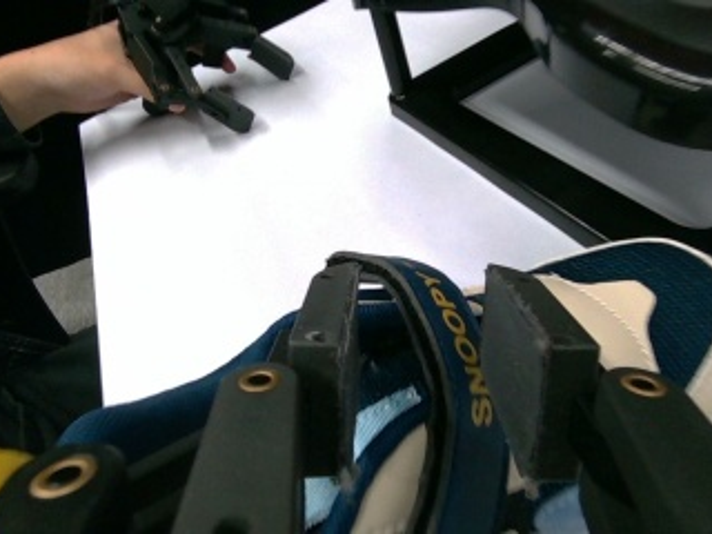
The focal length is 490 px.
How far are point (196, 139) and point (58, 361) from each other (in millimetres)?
213

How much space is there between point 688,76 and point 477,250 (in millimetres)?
130

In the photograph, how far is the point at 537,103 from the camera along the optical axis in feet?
1.01

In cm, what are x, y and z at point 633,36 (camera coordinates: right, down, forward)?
(8.0, -6.6, 13.6)

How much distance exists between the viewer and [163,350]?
270 mm

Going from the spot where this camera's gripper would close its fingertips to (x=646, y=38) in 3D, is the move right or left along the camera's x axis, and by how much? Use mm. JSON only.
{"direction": "right", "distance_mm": 70}

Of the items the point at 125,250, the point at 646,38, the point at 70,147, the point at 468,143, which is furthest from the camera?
the point at 70,147

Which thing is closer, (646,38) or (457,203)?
(646,38)

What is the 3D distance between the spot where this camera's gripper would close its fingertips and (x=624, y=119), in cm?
8.9

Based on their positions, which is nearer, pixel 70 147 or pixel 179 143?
pixel 179 143

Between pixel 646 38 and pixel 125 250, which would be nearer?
pixel 646 38

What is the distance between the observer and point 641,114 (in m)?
0.14

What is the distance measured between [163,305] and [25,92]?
0.806ft

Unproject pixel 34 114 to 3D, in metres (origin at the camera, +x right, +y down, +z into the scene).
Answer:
(-0.269, -0.128, 0.412)

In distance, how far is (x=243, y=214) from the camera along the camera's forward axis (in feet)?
1.09

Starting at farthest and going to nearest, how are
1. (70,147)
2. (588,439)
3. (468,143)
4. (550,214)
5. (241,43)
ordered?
(70,147) > (241,43) > (468,143) > (550,214) > (588,439)

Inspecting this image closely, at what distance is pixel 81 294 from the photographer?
1469 millimetres

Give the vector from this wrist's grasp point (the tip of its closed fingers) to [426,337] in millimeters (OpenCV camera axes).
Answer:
(4, 10, 2)

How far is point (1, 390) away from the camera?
33.6 centimetres

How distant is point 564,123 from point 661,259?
0.526 ft

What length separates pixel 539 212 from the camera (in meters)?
0.24

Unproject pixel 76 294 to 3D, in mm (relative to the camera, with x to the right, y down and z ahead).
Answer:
(-835, 84, 1474)

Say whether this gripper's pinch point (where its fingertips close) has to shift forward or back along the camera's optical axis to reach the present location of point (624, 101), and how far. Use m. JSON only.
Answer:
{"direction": "forward", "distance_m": 0.025}

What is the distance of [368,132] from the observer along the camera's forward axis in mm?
350

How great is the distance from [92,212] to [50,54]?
0.420 ft

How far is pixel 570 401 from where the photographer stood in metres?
0.07

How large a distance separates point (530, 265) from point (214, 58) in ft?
1.18
